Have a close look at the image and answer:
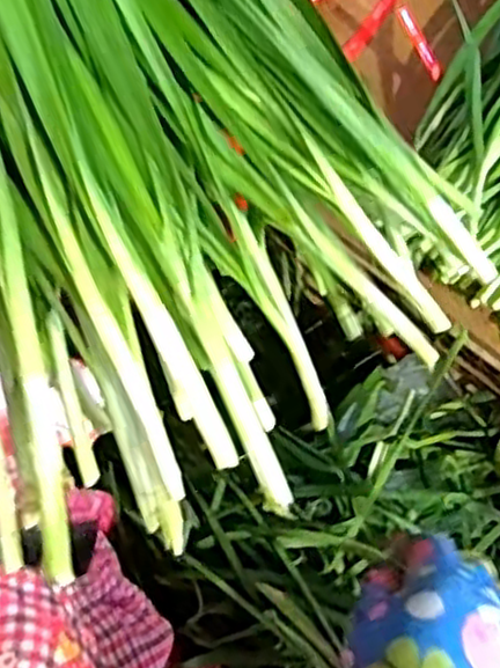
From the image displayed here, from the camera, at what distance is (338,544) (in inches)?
22.10

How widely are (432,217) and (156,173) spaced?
101mm

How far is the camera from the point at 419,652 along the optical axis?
13.51 inches

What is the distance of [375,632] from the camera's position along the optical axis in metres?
0.36

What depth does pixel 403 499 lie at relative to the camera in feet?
1.90

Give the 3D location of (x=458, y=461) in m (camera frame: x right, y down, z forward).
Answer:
(0.163, 0.097, 0.605)

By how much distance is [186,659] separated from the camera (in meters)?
0.58

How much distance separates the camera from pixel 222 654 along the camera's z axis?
0.57 m

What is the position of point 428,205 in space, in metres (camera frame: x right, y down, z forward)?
(0.065, -0.047, 0.278)

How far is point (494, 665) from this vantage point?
352 millimetres

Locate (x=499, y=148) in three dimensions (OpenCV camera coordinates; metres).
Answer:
(0.166, -0.123, 0.500)

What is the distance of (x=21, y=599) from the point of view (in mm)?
411

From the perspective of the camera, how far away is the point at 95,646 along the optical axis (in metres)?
0.43
